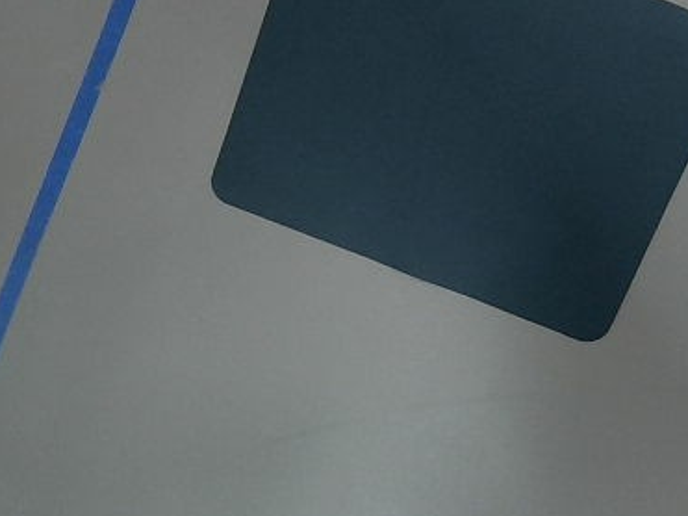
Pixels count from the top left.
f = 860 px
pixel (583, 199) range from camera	15.6 inches.
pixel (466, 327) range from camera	16.8 inches.
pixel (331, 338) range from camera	17.3 inches.
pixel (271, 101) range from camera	16.1 inches.
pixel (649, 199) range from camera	15.4 inches.
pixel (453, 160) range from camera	15.8 inches.
